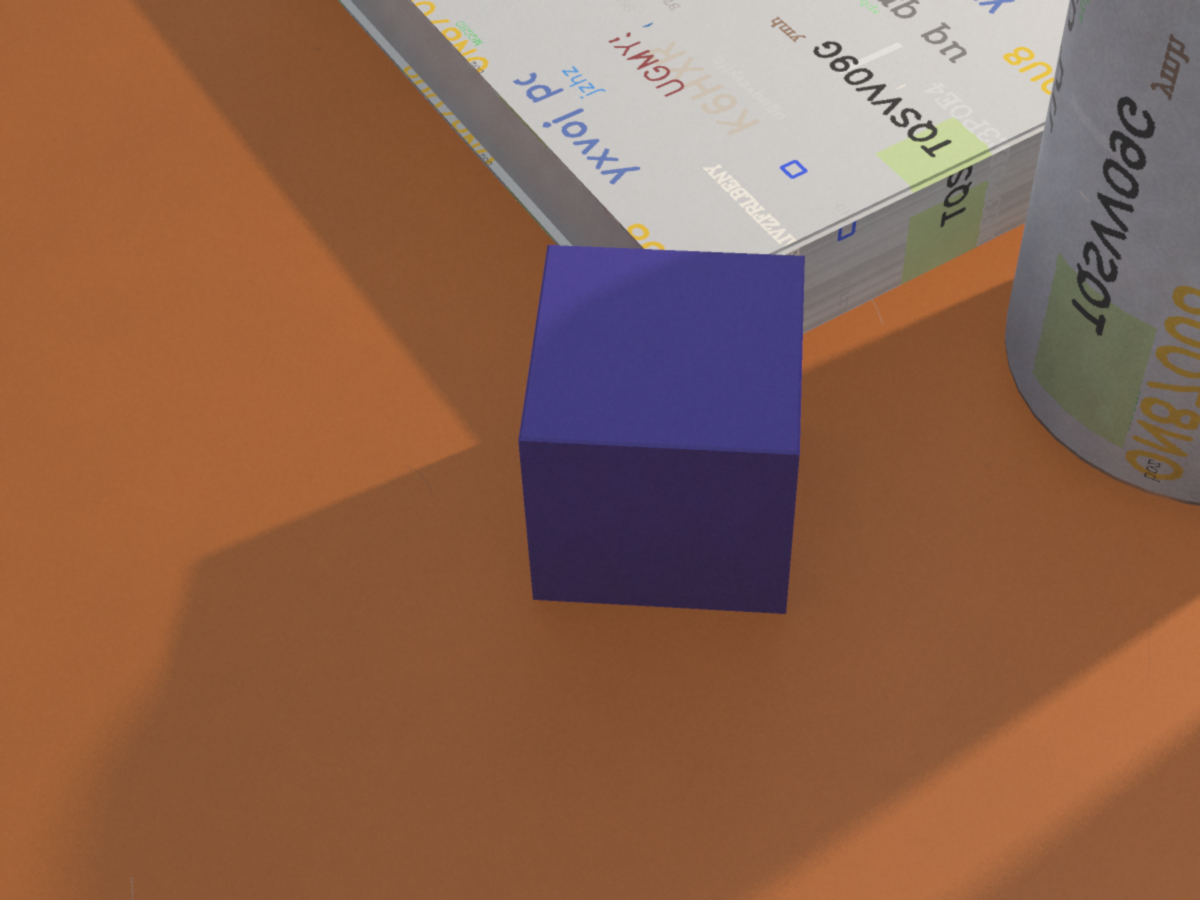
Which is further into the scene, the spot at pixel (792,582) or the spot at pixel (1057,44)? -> My answer is the spot at pixel (1057,44).
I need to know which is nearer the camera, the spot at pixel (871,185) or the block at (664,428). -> The block at (664,428).
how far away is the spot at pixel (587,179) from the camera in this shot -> It's about 14.2 in away.
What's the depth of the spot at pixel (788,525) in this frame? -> 12.1 in.
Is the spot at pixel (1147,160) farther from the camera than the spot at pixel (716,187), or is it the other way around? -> The more distant is the spot at pixel (716,187).
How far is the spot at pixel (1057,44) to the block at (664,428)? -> Roughly 5.6 in.
